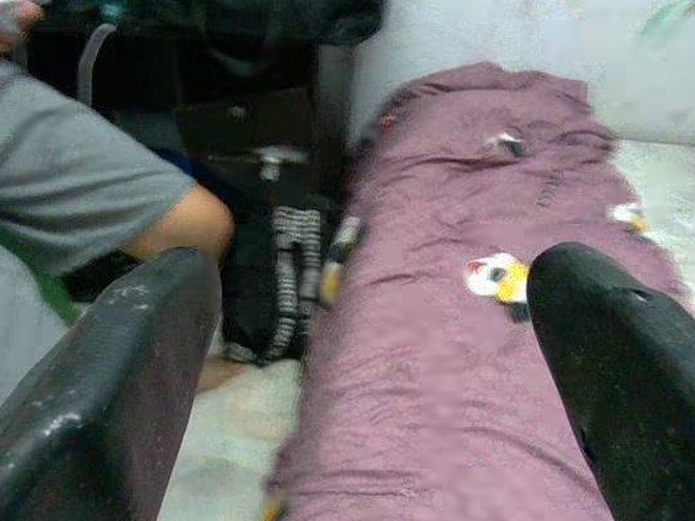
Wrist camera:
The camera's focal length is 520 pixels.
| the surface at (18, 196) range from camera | 0.607 m |
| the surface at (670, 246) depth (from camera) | 0.834 m |
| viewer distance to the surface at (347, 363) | 0.591 m |
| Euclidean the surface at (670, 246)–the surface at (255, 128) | 0.762 m |
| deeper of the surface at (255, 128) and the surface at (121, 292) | the surface at (255, 128) |
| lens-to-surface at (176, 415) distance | 0.081 m |
